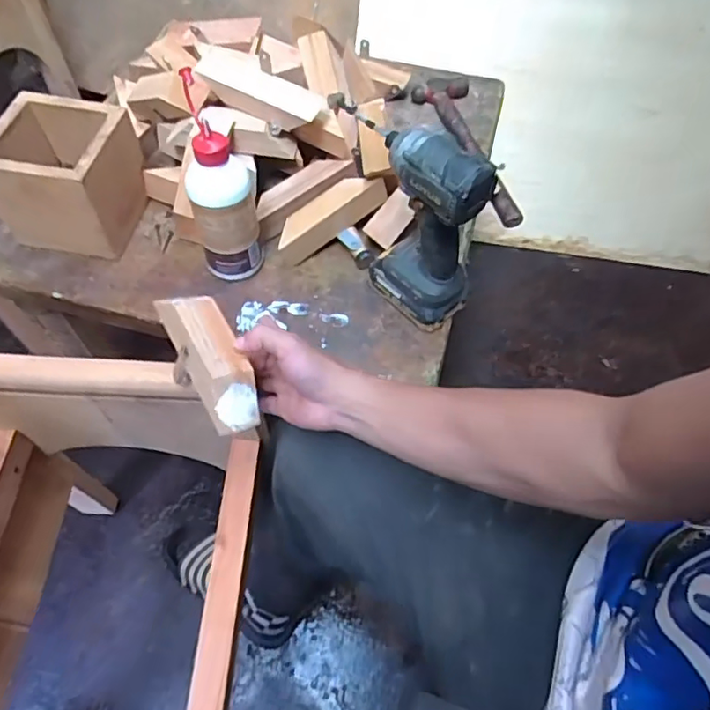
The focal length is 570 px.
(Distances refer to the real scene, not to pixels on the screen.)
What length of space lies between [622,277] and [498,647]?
1217mm

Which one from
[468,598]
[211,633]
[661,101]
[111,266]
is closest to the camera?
[468,598]

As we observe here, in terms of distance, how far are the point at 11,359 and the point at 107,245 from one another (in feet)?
0.66

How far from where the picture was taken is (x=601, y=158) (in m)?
1.41

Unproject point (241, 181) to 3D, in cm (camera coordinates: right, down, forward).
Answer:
(-12.4, -19.2, 62.8)

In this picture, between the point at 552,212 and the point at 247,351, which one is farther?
the point at 552,212

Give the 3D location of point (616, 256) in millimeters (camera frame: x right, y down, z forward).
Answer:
(692, -261, 1488)

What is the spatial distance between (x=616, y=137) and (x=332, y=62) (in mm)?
931

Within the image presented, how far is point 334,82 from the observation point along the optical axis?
0.79 metres

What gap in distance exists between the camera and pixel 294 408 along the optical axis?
1.838 ft

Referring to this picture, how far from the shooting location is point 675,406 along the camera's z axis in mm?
362

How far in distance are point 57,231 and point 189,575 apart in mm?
605

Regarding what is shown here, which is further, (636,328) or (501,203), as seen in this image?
(636,328)

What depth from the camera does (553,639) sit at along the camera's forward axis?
46.9 cm

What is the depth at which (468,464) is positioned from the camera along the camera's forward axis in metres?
0.47

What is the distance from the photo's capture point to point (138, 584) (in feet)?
3.48

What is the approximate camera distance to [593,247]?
148.2 centimetres

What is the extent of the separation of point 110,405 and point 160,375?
9.8 centimetres

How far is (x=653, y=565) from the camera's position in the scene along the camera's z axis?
18.54 inches

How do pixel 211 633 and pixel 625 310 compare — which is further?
pixel 625 310

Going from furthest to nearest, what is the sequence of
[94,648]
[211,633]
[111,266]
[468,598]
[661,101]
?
[661,101] > [94,648] > [111,266] > [211,633] > [468,598]

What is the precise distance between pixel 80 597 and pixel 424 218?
911 millimetres

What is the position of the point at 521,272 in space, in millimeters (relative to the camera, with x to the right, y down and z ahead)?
(420, -208, 1421)
